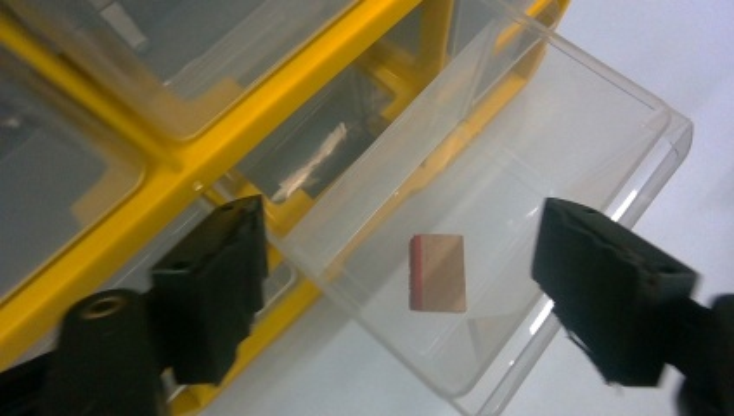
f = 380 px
point (x=373, y=231) camera range	312 millimeters.
true distance point (x=656, y=378) to point (x=373, y=231)	247 millimeters.
distance point (x=456, y=226) to point (x=563, y=186)	98 millimeters.
farther item, point (x=656, y=378) vs point (x=672, y=207)	Point (x=672, y=207).
point (x=672, y=207) to point (x=639, y=370) dist	311 millimeters.
depth to point (x=456, y=226)	315 millimeters.
point (x=639, y=370) depth estimate	70 millimeters.
point (x=191, y=120) depth estimate	113 millimeters.
